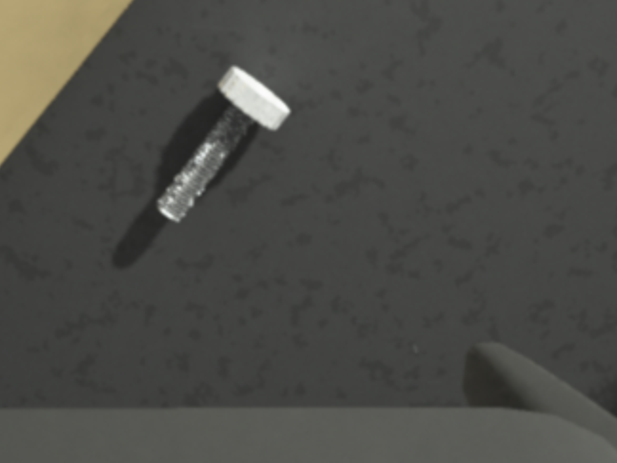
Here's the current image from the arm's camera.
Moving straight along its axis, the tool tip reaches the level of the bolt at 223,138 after 0.125 m.
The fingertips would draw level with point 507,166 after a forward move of 0.142 m.
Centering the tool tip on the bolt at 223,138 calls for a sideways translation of 0.009 m right.
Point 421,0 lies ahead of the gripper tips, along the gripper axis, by 0.141 m.
